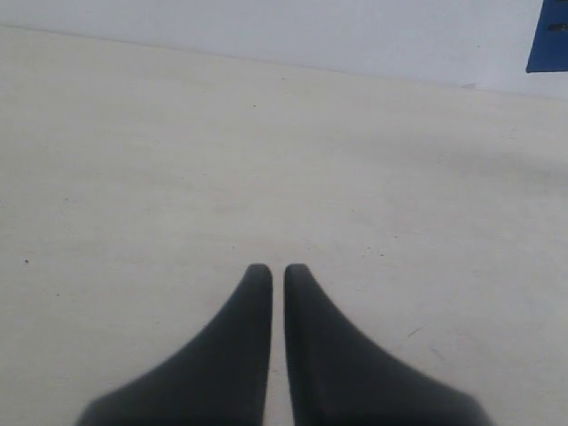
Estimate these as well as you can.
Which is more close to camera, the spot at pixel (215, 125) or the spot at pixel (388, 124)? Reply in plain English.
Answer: In the depth comparison of the spot at pixel (215, 125) and the spot at pixel (388, 124), the closer one is the spot at pixel (215, 125).
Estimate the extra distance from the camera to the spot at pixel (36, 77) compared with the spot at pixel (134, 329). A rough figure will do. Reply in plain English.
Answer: Along the optical axis, the spot at pixel (36, 77) is offset behind the spot at pixel (134, 329) by 20 centimeters.
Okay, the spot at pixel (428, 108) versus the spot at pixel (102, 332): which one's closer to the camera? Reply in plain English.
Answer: Measured from the camera, the closer of the spot at pixel (428, 108) and the spot at pixel (102, 332) is the spot at pixel (102, 332).
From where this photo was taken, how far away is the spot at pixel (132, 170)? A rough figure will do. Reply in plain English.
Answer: The camera is separated from the spot at pixel (132, 170) by 40 centimeters.
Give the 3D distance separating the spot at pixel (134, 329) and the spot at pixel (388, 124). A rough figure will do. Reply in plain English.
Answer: The real-world distance between the spot at pixel (134, 329) and the spot at pixel (388, 124) is approximately 40 centimeters.
